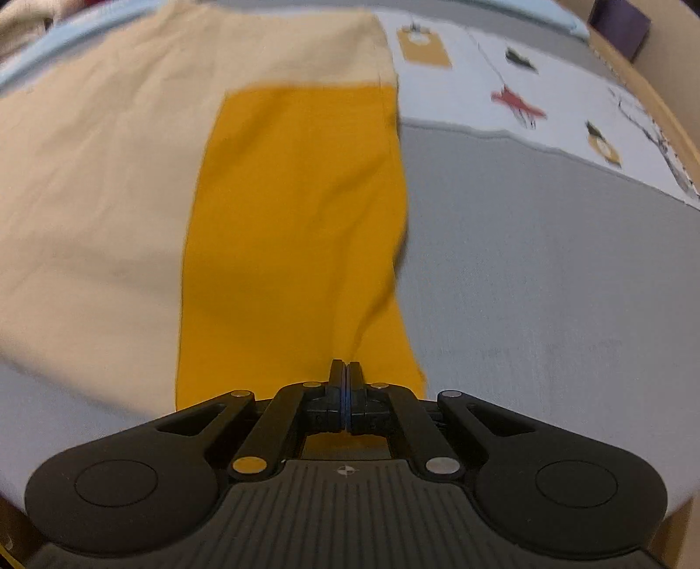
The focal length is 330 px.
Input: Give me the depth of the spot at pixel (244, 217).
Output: 17.3 centimetres
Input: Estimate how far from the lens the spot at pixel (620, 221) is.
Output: 24.2 centimetres
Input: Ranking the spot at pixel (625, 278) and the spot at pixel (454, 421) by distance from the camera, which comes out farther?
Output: the spot at pixel (625, 278)
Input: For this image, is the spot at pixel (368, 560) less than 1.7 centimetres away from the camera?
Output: no
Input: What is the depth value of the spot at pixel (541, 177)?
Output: 24.4 centimetres
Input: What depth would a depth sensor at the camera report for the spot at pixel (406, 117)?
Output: 25.1 centimetres
